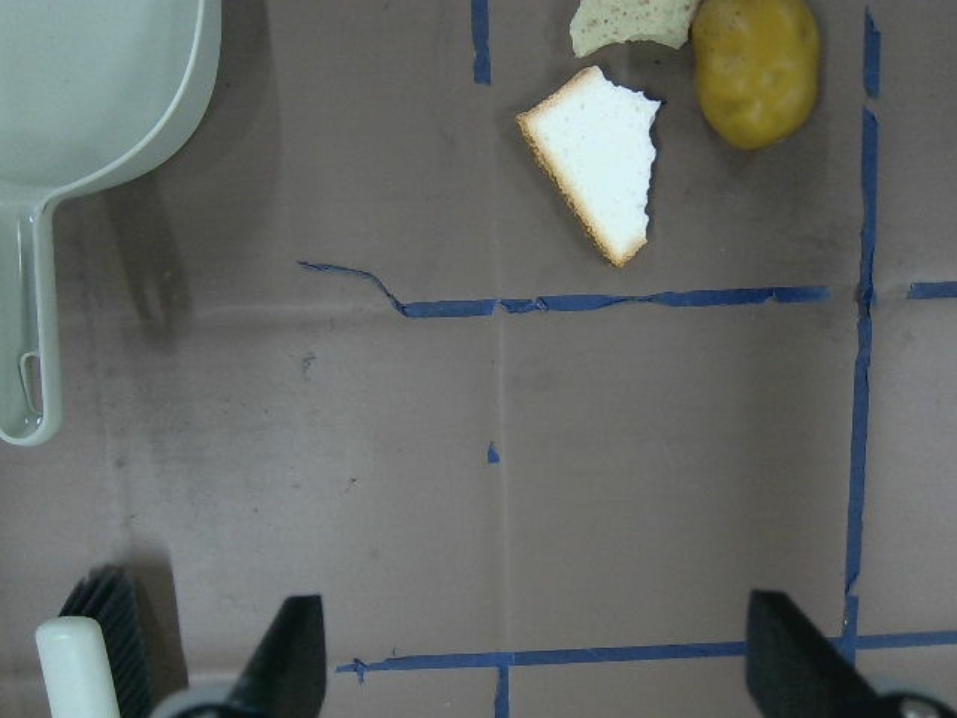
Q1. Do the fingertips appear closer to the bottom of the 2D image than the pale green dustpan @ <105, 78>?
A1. Yes.

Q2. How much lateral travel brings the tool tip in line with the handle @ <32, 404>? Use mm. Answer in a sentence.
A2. To be in line with the handle @ <32, 404>, the fingertips should slide 245 mm to the left.

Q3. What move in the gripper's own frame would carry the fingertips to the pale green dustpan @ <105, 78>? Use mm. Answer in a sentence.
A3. Seen from the gripper's frame, the fingertips reach the pale green dustpan @ <105, 78> by moving 238 mm to the left, 196 mm up and 277 mm forward.

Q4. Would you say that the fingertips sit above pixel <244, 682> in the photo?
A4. Yes.

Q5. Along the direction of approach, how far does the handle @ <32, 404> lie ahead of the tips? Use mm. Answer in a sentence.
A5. In the gripper's forward direction, the gap from the tips to the handle @ <32, 404> measures 200 mm.

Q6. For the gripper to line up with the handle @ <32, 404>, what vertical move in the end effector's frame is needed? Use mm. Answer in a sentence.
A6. According to the wrist camera, the handle @ <32, 404> sits relative to the claw's center line at 12 mm up.

